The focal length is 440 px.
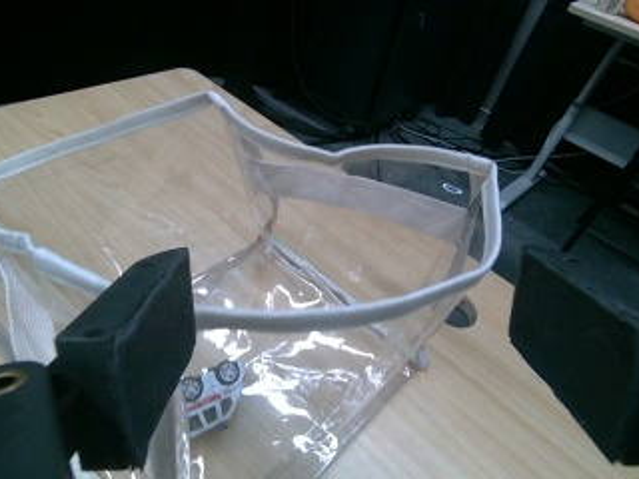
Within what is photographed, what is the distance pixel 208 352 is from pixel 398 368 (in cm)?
16.0

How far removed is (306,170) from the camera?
0.280 m

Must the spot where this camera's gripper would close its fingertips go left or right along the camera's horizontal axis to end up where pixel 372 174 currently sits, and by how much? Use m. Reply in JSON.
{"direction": "right", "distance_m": 0.028}

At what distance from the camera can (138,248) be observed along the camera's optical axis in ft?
1.337

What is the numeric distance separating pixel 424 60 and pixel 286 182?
1.732 metres

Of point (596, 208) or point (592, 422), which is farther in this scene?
point (596, 208)

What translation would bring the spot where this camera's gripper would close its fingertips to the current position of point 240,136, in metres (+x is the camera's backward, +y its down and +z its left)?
(-0.156, -0.070, 0.057)

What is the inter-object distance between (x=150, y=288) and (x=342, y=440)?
0.289 meters

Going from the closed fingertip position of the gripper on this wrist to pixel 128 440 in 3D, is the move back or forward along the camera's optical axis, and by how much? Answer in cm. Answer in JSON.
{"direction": "back", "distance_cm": 4.9}

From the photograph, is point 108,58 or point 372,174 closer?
point 372,174

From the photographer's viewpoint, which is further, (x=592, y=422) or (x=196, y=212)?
(x=196, y=212)

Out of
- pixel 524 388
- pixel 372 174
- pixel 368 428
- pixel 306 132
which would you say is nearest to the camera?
pixel 372 174

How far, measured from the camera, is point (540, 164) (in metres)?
1.813

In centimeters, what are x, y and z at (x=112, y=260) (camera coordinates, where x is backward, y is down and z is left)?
(-39.2, 1.9, 18.8)

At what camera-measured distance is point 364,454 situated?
12.52 inches

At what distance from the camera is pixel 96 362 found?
0.060 m

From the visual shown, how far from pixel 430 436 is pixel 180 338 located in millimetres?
308

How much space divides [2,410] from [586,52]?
2.128 m

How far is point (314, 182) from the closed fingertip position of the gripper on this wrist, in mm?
187

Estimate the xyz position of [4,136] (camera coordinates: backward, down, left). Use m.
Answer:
(-0.482, -0.116, 0.355)

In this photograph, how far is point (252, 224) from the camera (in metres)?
0.461

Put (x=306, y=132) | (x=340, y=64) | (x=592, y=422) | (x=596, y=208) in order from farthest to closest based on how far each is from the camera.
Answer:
(x=306, y=132) > (x=340, y=64) > (x=596, y=208) > (x=592, y=422)

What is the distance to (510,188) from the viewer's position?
5.860ft

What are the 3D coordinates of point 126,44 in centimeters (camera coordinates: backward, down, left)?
(-143.3, -65.0, 64.4)

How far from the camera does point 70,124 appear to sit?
51.9cm

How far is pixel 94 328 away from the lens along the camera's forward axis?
0.063 m

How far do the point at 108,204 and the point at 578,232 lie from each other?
1.453m
